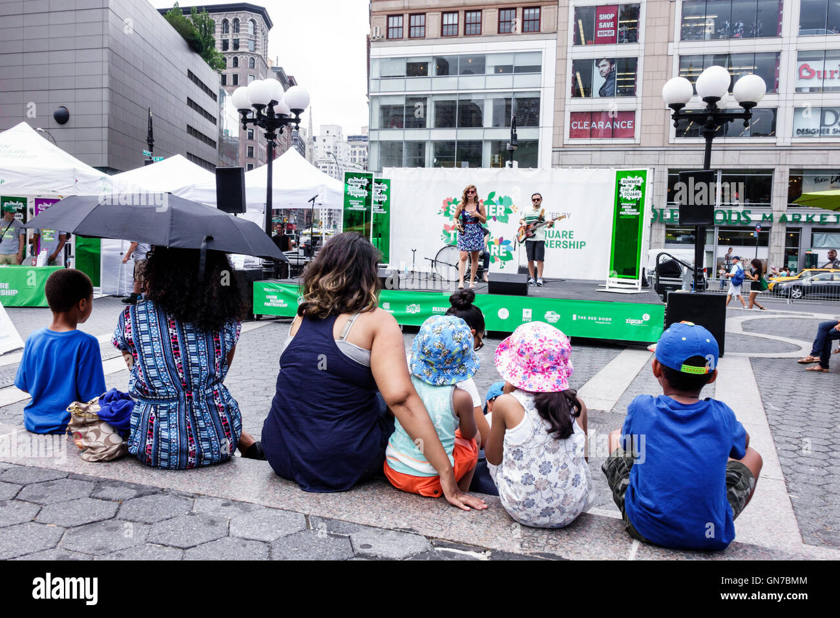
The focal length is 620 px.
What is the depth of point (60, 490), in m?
2.93
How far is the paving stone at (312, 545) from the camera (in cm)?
244.7
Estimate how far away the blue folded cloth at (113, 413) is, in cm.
326.4
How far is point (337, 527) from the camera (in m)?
2.62
